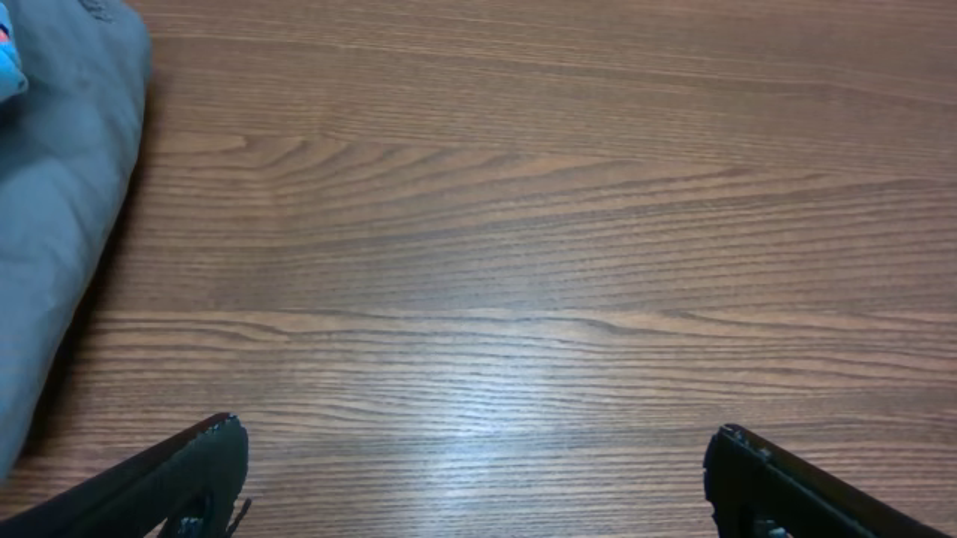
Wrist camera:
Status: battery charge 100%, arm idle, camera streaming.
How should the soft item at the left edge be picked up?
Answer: Pinch a fold gently and lift
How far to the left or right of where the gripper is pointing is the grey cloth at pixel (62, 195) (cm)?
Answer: left by 19.5
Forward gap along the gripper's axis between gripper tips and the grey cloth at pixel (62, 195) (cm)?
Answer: 14.6
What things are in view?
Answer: Wood-grain surface, blue-grey fabric item, bright blue item, gripper fingers
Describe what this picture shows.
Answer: A mostly empty brown wood-grain surface is seen from above, with a blue-grey fabric item at the left edge and two dark gripper fingers at the bottom.
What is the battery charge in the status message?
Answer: 100%
